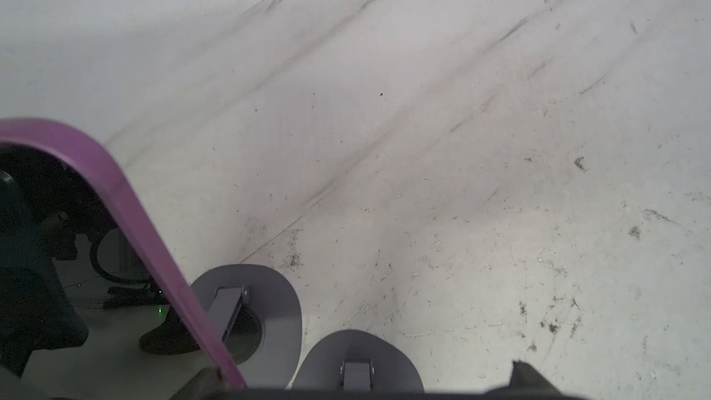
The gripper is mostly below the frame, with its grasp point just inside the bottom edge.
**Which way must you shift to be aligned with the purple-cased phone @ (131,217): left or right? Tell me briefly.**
Left, that's it.

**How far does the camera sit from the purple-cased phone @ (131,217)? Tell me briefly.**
Roughly 7.2 cm from the viewpoint.

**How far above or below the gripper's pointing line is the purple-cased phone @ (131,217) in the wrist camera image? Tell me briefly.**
I'd say 5.1 cm up.

